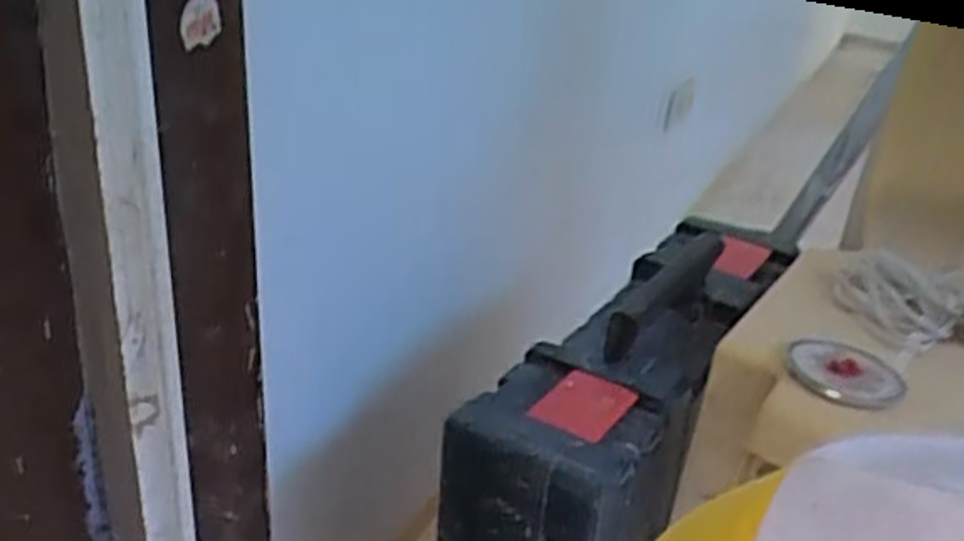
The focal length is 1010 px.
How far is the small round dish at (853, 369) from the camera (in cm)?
83.2
